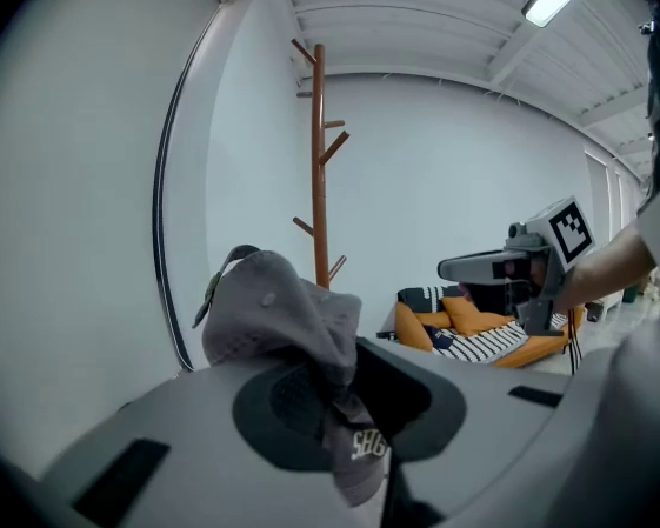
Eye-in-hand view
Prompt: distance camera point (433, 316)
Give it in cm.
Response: 124

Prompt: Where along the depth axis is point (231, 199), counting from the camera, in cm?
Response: 59

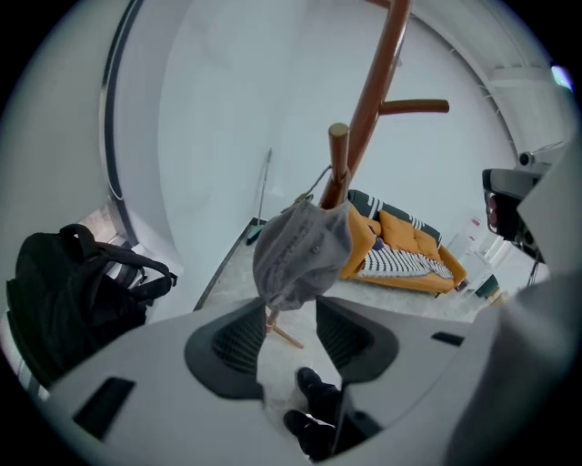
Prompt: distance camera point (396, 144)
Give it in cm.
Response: 91

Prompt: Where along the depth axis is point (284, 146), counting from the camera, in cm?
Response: 99

